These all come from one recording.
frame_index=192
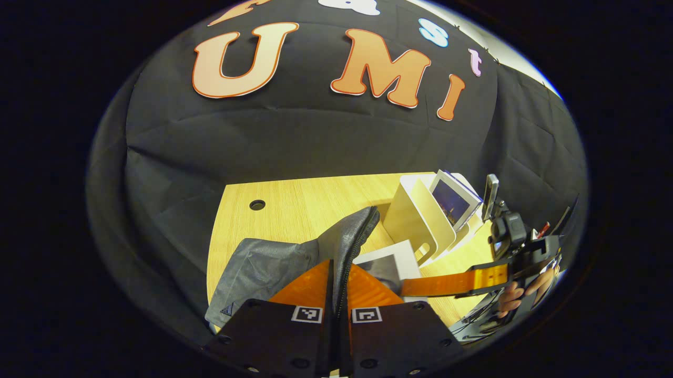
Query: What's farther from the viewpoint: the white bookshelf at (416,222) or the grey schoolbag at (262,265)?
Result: The white bookshelf.
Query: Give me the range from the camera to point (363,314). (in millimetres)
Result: About 59 mm.
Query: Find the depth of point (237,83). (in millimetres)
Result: About 312 mm.
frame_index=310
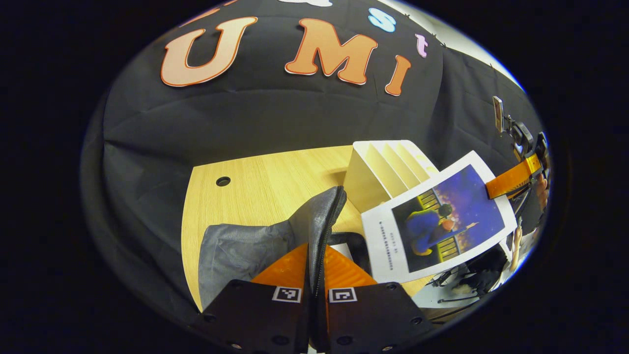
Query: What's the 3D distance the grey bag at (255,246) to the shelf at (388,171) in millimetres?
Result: About 424 mm.
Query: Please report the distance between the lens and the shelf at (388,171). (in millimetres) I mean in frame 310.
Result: About 431 mm.
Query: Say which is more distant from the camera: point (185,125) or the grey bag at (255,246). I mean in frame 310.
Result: Point (185,125).
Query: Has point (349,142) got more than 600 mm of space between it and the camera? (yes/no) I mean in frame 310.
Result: Yes.
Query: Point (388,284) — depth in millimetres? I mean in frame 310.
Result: About 61 mm.
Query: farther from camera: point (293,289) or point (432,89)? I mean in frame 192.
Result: Point (432,89).
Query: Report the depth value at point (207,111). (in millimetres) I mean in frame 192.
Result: About 333 mm.
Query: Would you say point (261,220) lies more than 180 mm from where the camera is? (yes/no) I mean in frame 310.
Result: Yes.
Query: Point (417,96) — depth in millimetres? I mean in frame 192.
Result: About 509 mm.
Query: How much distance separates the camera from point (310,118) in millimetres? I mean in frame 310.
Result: About 610 mm.
